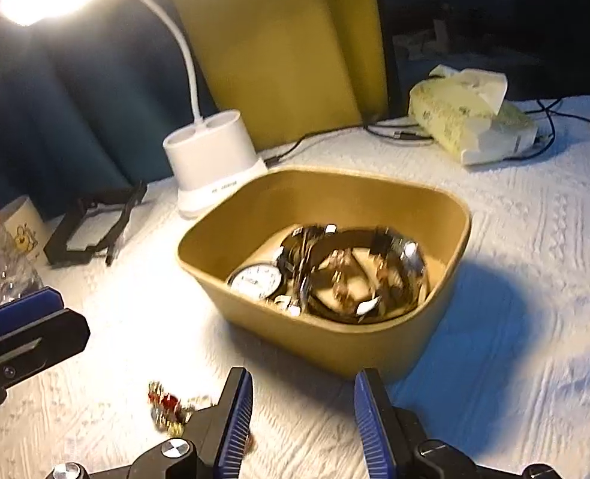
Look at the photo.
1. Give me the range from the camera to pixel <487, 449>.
12.8cm or so.
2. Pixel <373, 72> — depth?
I'd estimate 41.2cm.
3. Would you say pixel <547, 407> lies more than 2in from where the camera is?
yes
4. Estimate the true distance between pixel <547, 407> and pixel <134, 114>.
Estimated: 49.6cm.
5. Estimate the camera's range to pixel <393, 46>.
Somewhere near 39.7cm.
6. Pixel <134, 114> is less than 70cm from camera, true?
yes
